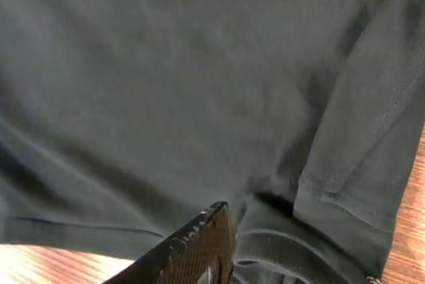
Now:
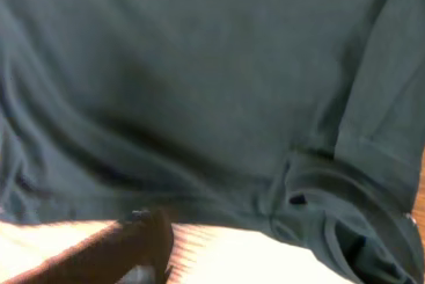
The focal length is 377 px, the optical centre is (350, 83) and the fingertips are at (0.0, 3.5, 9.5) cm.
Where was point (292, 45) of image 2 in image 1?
[250, 71]
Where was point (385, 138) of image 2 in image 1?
[352, 196]
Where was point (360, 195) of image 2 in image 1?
[319, 264]
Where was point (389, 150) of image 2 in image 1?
[357, 209]
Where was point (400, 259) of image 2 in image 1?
out of view
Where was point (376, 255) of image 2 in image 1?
out of view
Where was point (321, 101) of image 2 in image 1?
[282, 138]
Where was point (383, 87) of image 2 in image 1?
[352, 139]
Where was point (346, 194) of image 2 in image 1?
[301, 266]
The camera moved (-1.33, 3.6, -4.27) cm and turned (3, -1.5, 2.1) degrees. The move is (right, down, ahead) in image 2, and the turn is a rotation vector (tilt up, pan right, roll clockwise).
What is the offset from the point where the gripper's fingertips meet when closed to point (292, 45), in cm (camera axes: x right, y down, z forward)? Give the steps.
Match in image 1: (250, 71)
Lens distortion: small
Without the rotation = (250, 71) rotated by (-3, 1.5, -2.1) degrees = (260, 94)
Parallax in y = 94 - 45 = 49 px
Pixels from centre = 94 - 83 = 11 px
Depth = (focal length · move down - pixels from centre · move ahead) / parallax = (377 · 3.6 - 11 · (-4.27)) / 49 = (1357.2 - (-46.97)) / 49 = 1404.17 / 49 = 28.7 cm
Right of the camera = (x - centre x) · depth / focal length = (292 - 350) · 28.7 / 377 = -4.4 cm
Down from the camera = (y - centre y) · depth / focal length = (45 - 83) · 28.7 / 377 = -2.9 cm
Offset = (right, down, depth) - fingertips = (-4.4, -2.9, 28.7) - (0.0, 3.5, 9.5) = (-4.4, -6.4, 19.2) cm
If I closed now, would that point be between the fingertips? no
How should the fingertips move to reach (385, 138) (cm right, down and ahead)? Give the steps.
Match in image 1: (352, 196)
Lens distortion: small
Without the rotation = (352, 196) rotated by (-3, 1.5, -2.1) degrees = (367, 218)
Parallax in y = 218 - 138 = 80 px
Pixels from centre = 218 - 83 = 135 px
Depth = (focal length · move down - pixels from centre · move ahead) / parallax = (377 · 3.6 - 135 · (-4.27)) / 80 = (1357.2 - (-576.45)) / 80 = 1933.65 / 80 = 24.2 cm
Right of the camera = (x - centre x) · depth / focal length = (385 - 350) · 24.2 / 377 = 2.2 cm
Down from the camera = (y - centre y) · depth / focal length = (138 - 83) · 24.2 / 377 = 3.5 cm
Offset = (right, down, depth) - fingertips = (2.2, 3.5, 24.2) - (0.0, 3.5, 9.5) = (2.2, 0.0, 14.7) cm
If I closed now, would that point be between the fingertips? no
